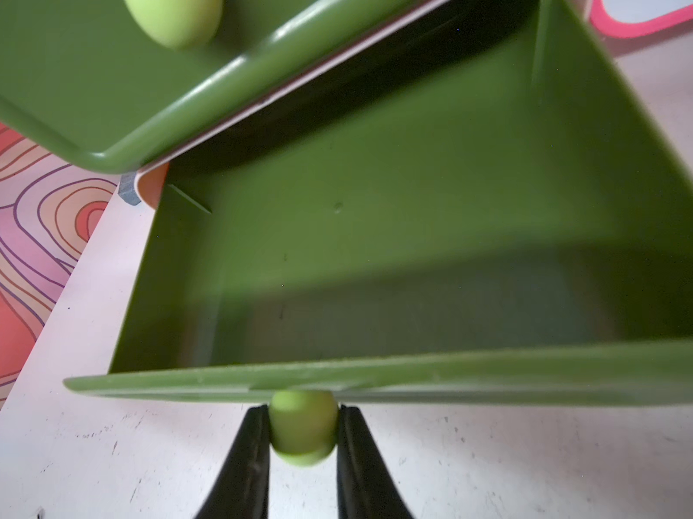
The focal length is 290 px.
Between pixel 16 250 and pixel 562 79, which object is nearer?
pixel 562 79

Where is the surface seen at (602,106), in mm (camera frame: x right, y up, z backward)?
(70, 40, -91)

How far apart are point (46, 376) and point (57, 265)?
0.225m

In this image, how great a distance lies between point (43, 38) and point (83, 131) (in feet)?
0.111

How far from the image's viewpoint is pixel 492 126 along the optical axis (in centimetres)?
11.8

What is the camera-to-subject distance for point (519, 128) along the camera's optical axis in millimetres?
114

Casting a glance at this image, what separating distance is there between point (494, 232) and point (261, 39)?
0.316 ft

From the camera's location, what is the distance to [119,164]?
0.121 m

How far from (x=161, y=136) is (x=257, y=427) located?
4.34 inches

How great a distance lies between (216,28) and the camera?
7.6cm

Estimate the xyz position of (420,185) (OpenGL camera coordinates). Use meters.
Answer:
(0.029, 0.028, -0.121)

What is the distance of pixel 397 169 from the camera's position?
5.00 inches

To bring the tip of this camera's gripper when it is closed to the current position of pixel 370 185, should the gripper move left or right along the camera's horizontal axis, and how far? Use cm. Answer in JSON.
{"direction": "right", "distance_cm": 2.2}

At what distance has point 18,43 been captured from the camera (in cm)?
8.0

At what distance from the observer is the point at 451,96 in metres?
0.126

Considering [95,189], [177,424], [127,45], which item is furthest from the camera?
[95,189]

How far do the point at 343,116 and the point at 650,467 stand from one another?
198 mm

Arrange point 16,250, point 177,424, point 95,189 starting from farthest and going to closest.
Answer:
1. point 95,189
2. point 16,250
3. point 177,424

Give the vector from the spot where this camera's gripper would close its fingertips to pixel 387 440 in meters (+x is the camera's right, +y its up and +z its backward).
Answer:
(0.036, -0.053, -0.088)

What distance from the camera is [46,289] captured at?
18.73 inches

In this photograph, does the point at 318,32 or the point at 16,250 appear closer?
the point at 318,32

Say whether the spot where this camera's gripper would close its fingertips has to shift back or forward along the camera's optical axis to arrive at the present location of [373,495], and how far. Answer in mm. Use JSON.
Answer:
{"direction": "back", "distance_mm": 33}

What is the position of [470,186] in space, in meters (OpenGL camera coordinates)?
(0.044, 0.025, -0.114)

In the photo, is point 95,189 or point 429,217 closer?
point 429,217

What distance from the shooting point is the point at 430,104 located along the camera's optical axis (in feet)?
0.421

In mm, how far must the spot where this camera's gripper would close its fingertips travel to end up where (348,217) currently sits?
77

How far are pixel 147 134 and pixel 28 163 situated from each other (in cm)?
61.9
